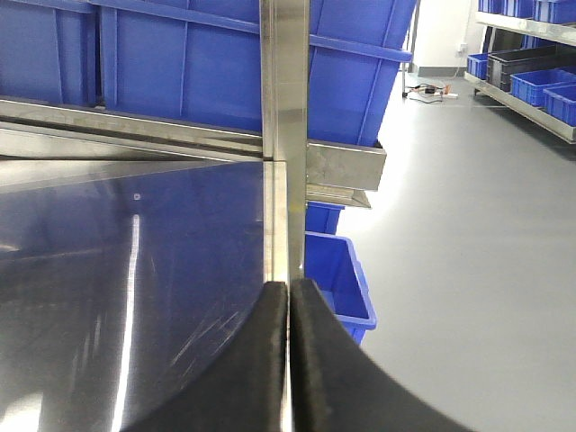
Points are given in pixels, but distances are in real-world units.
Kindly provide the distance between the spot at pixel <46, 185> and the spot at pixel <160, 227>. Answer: around 19.5 centimeters
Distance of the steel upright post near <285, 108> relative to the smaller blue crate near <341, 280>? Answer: around 75.8 centimeters
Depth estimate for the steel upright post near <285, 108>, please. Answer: around 61.8 centimeters
